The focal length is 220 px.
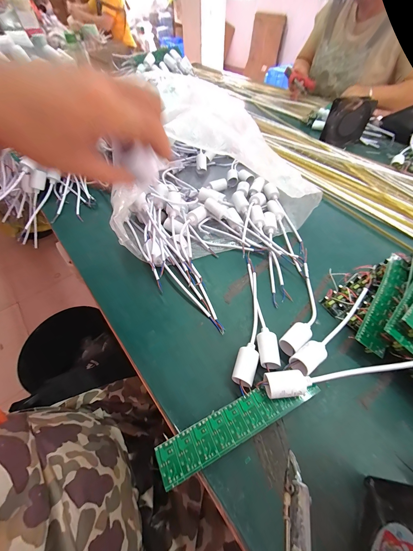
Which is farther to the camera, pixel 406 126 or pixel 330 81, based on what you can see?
pixel 330 81

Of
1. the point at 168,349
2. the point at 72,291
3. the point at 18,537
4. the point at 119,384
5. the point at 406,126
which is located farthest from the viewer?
the point at 72,291

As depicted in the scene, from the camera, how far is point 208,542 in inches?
12.16

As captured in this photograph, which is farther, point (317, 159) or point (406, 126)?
point (406, 126)

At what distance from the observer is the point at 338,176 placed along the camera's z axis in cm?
60.4

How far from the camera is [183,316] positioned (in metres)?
0.347

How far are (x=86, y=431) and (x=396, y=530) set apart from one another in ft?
1.147

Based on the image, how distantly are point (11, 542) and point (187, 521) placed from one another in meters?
0.245

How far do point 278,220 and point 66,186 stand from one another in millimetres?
531

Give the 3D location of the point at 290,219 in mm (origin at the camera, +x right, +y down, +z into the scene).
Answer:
(187, -125, 484)

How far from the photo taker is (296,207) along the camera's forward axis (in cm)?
48.2

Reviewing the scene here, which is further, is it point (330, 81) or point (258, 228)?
point (330, 81)

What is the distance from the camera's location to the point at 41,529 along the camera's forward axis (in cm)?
18.6

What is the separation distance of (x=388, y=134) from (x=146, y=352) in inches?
41.79

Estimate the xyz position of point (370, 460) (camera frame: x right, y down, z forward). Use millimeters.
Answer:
(183, 205, 242)

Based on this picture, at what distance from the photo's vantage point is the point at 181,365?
311 millimetres

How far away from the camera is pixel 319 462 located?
0.247 metres

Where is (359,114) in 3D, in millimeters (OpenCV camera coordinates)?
(477, -502, 678)

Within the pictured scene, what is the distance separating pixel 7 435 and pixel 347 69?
142.9 cm

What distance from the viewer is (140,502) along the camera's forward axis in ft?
1.112

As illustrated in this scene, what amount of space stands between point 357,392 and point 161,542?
1.132 feet

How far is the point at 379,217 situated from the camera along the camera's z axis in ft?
1.644

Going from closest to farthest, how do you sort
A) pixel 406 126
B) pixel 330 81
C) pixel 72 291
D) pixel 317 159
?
pixel 317 159 → pixel 406 126 → pixel 330 81 → pixel 72 291
